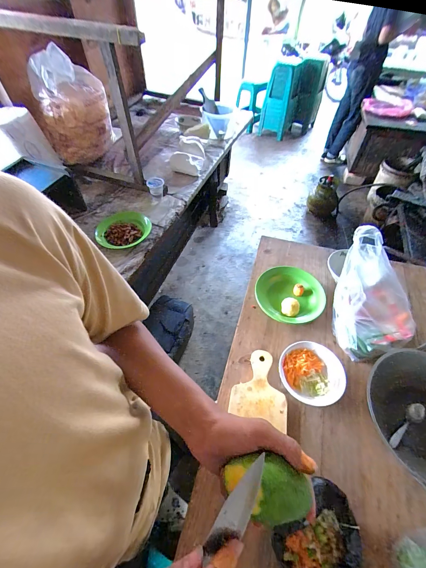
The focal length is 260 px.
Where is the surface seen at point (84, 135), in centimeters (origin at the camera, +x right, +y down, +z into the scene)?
(-62.3, -71.6, 123.8)

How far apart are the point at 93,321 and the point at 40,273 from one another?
12.6cm

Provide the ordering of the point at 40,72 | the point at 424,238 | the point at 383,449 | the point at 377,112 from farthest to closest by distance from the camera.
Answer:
the point at 377,112, the point at 424,238, the point at 40,72, the point at 383,449

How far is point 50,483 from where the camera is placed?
0.624ft

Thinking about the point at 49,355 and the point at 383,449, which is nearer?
the point at 49,355

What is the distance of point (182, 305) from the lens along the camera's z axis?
1.417 metres

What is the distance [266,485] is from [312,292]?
664 millimetres

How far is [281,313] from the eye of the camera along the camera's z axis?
2.585 feet

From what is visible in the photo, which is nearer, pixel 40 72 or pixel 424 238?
pixel 40 72

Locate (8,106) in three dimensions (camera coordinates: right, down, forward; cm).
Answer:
(-86.8, -75.1, 108.6)

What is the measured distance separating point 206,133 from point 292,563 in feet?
5.874

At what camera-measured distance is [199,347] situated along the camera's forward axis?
5.153ft

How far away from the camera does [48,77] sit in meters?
1.049

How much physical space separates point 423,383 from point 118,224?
113.8 cm

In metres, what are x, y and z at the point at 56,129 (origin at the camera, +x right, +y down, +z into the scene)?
(-0.747, -0.739, 1.222)

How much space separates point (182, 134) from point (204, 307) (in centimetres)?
105.3

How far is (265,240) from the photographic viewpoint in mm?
1001

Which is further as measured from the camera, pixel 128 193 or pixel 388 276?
pixel 128 193

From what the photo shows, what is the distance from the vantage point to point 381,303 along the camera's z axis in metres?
0.763

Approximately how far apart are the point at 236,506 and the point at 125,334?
0.248 m

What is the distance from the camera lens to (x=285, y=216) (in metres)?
2.434

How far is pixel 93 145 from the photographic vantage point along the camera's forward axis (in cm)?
129.1

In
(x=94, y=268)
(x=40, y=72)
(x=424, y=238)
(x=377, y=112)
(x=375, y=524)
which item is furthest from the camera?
(x=377, y=112)
